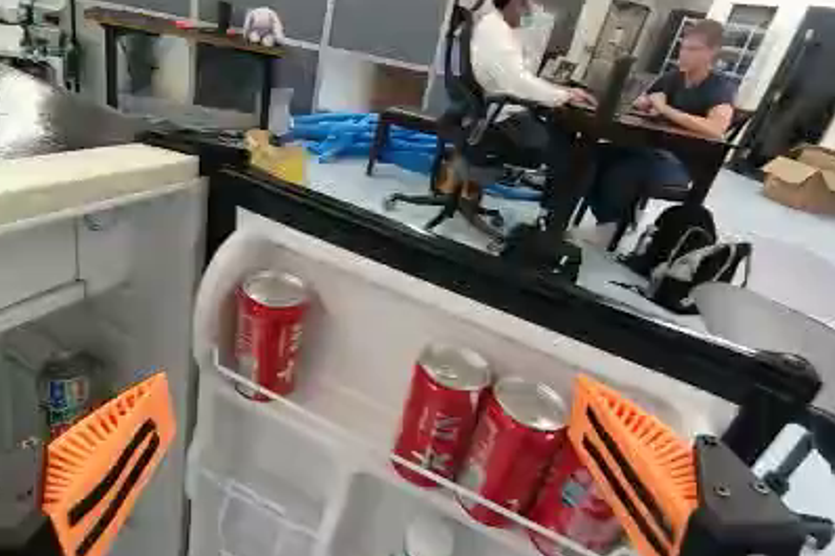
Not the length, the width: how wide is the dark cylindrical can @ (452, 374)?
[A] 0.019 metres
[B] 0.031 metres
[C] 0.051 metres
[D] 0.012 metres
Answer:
[C] 0.051 metres
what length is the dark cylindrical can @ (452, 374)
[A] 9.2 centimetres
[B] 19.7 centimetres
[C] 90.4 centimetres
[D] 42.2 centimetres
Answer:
[A] 9.2 centimetres
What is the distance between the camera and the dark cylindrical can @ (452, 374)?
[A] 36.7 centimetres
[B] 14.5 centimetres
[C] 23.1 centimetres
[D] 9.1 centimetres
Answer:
[A] 36.7 centimetres
